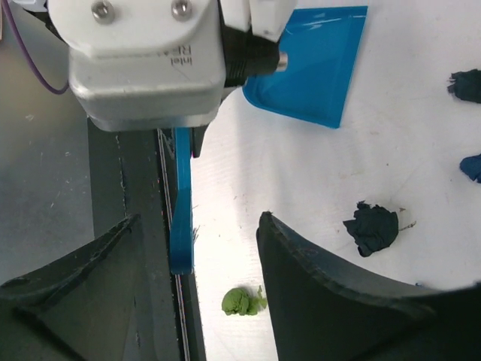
Does the black scrap at pixel (x=373, y=227) sit on the left-hand side of the gripper in this picture?
A) No
B) Yes
-> A) No
which way to nudge the arm for the green scrap at pixel (x=240, y=304), left or right
A) right
B) left
-> A) right
From the tips of the fingers, how far forward along the approach axis is the green scrap at pixel (x=240, y=304)?
A) 35 millimeters
B) 20 millimeters
-> A) 35 millimeters
